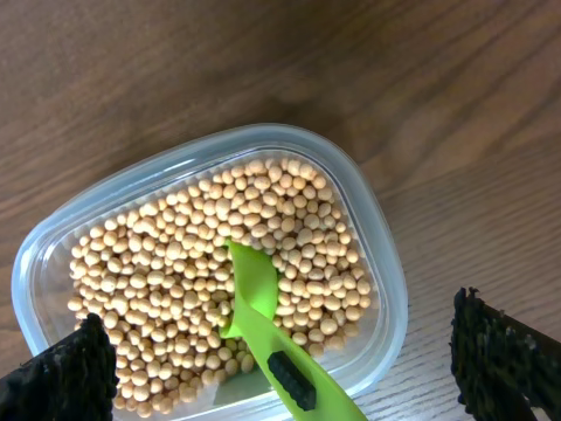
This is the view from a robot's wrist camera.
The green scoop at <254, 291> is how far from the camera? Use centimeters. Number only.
16.8

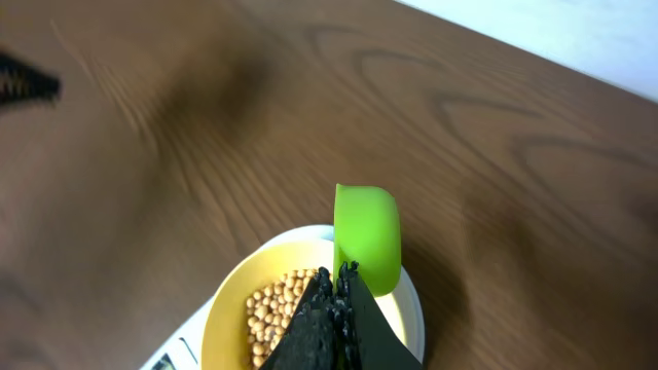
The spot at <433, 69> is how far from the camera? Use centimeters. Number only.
36.3

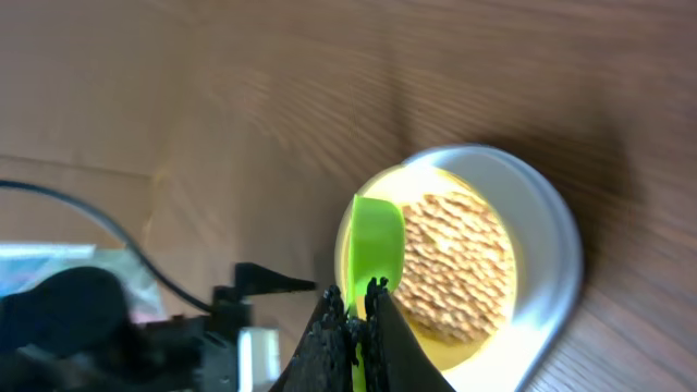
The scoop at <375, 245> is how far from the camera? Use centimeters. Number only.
10.0

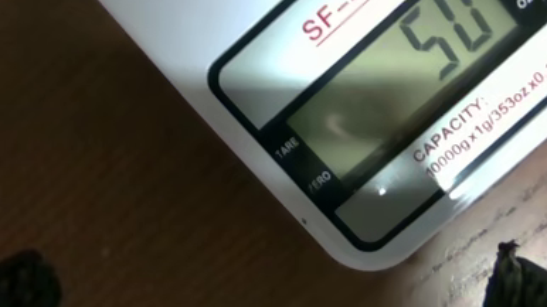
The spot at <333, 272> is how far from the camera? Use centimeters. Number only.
12.4

